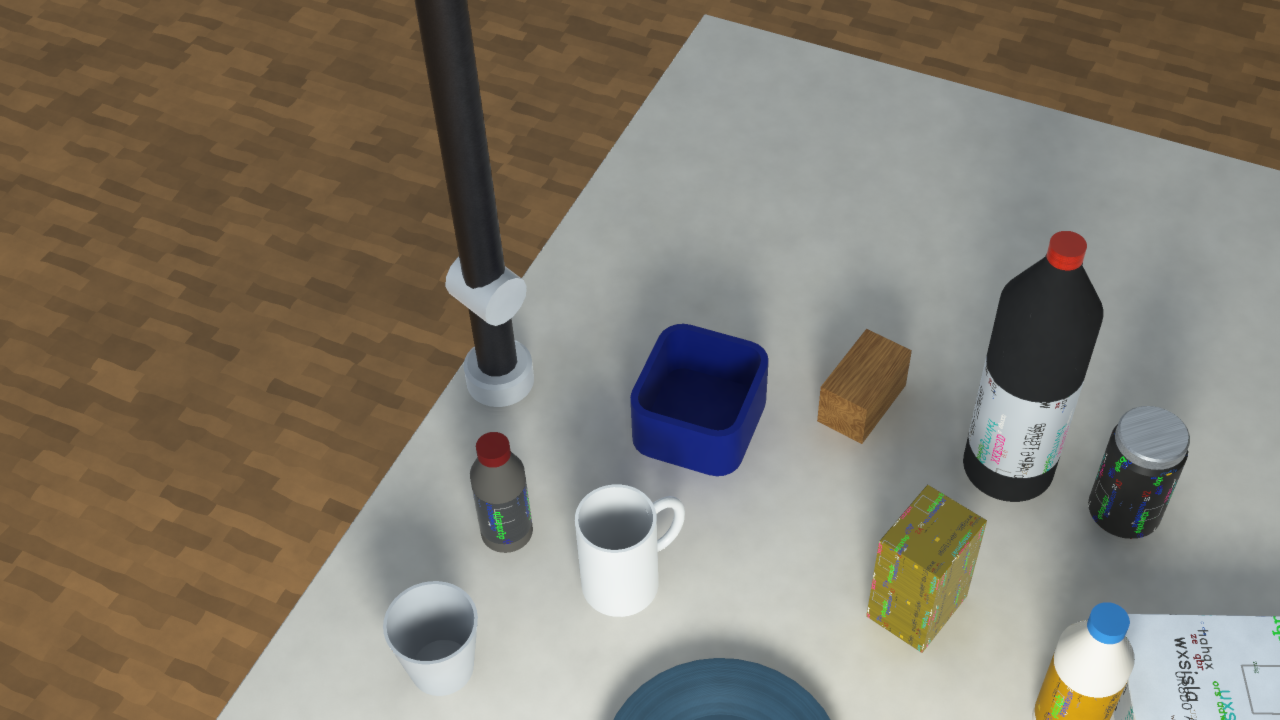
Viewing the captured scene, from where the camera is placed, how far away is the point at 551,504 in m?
1.50

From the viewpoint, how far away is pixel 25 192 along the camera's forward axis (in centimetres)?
277.8

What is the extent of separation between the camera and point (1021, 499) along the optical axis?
1.48m

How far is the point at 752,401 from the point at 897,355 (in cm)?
15.9

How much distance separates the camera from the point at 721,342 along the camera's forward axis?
1542 millimetres

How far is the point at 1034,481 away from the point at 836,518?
18.9cm

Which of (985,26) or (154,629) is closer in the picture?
(154,629)

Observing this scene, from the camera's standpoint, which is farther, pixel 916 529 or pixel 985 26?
pixel 985 26

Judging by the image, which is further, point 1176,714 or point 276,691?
point 276,691

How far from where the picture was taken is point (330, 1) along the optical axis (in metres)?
3.11

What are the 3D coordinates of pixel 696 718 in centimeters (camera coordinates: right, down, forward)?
(4.9, 31.1, 134.5)

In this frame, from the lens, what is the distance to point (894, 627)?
54.58 inches

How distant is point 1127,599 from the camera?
1.41 m

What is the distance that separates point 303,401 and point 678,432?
3.721ft

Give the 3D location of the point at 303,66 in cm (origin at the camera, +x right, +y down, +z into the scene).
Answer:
(-64.8, -56.5, 298.0)

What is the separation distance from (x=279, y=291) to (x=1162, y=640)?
5.584 ft

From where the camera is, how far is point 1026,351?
132.1cm
